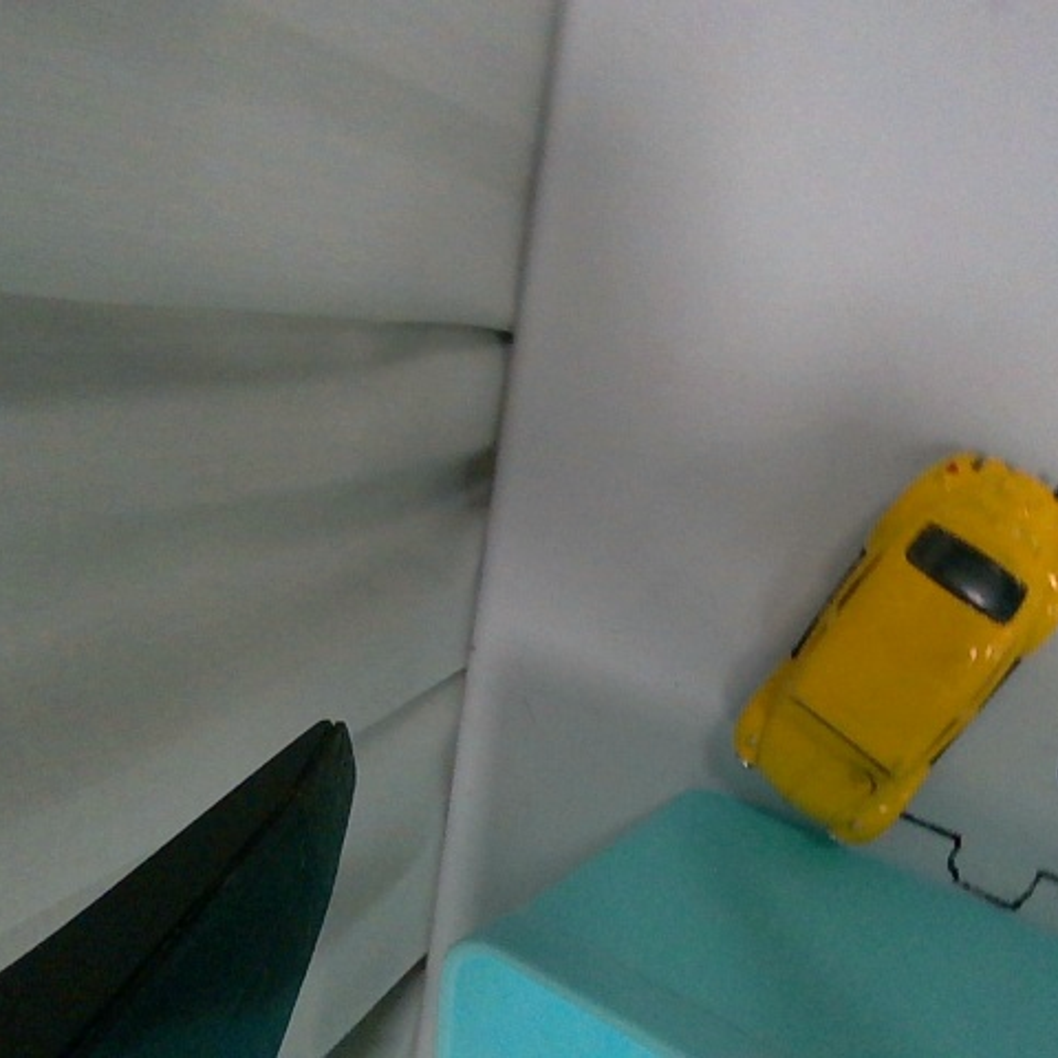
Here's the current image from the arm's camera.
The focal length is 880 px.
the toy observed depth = 7.5 inches.
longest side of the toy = 3.9 inches.
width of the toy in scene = 1.6 inches.
